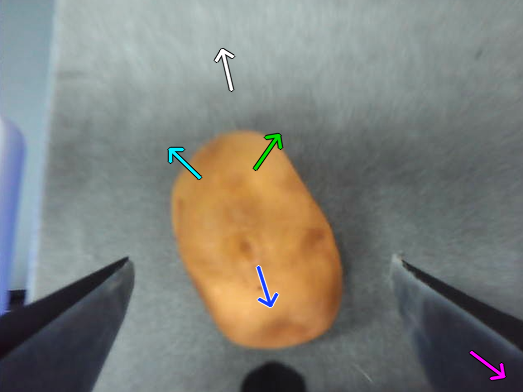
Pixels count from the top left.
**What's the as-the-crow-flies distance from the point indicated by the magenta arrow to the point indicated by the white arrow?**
I'd say 204 millimeters.

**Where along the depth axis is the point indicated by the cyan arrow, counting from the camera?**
The depth is 206 millimeters.

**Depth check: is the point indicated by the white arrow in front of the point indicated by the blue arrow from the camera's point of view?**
No

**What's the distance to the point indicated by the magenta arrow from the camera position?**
Estimated at 82 millimeters.

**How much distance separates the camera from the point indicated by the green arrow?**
Around 206 millimeters.

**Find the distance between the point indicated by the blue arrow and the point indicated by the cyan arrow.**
The distance is about 110 millimeters.

